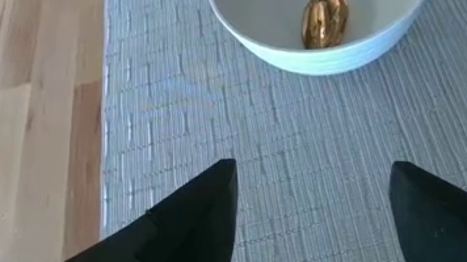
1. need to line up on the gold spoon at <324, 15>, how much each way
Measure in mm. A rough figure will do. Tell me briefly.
The offset is 20 millimeters right and 14 millimeters up.
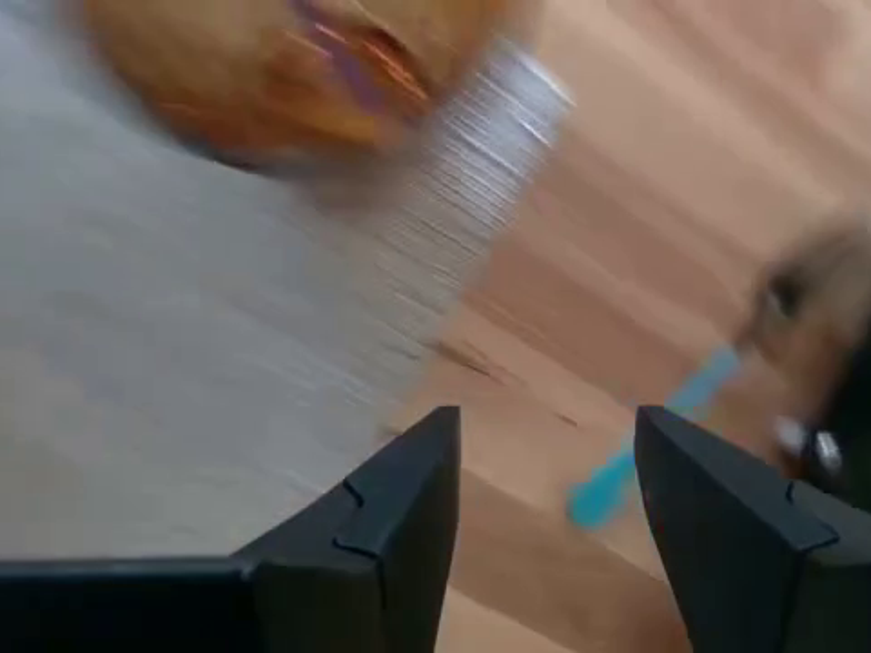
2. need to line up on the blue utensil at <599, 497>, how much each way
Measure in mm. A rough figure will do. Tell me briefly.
The offset is 31 millimeters right and 95 millimeters down.
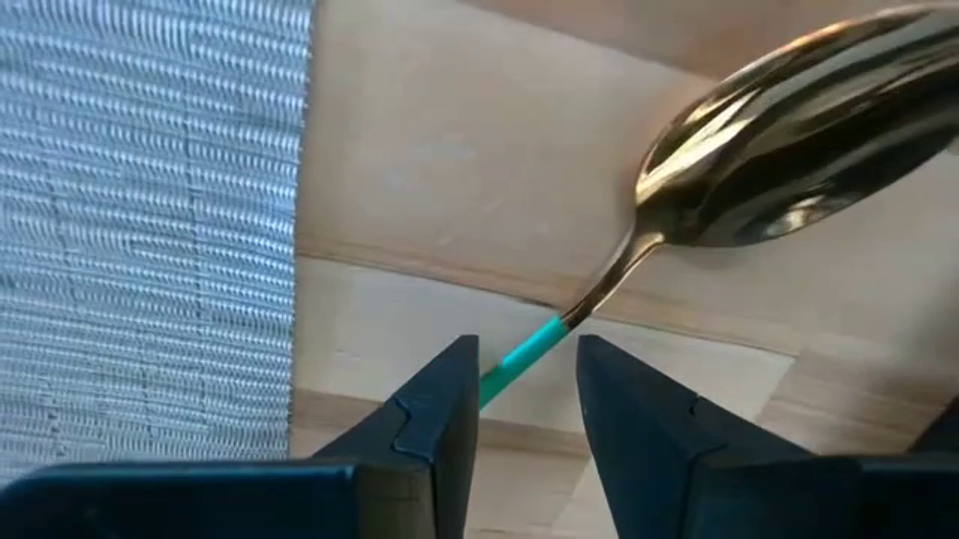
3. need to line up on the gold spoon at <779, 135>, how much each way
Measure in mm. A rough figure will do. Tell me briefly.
The offset is 40 millimeters right and 48 millimeters up.
